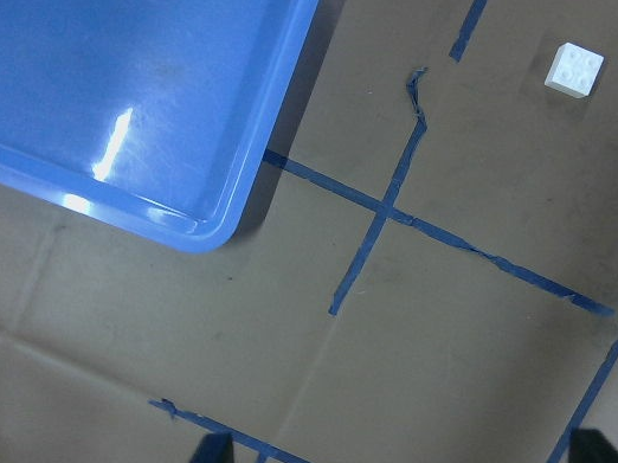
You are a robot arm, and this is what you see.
Q: Pretend the robot grabs the blue tray located at [133, 78] and brings it to the block located at [574, 70]. Does the gripper carry it left or right in the frame? Return JSON.
A: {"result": "right"}
Q: What's the vertical direction in the image for the gripper to retreat from the blue tray located at [133, 78]? Return JSON.
A: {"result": "down"}
